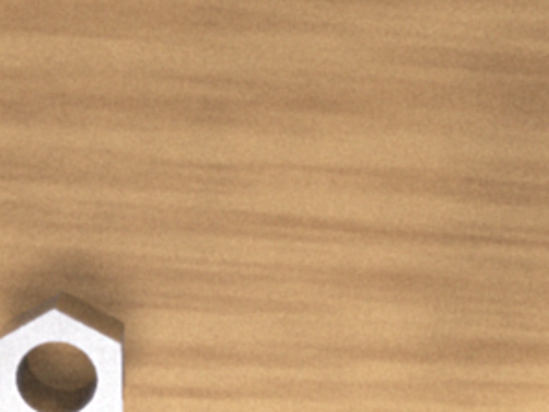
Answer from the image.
In this image, is the nut seen at <49, 401> over 80 mm away from the camera?
Answer:
yes
Depth to the surface at <438, 140>, please.
Answer:
123 mm
Is the surface at <221, 188> less than 200 mm away from where the picture was taken?
Answer:
yes
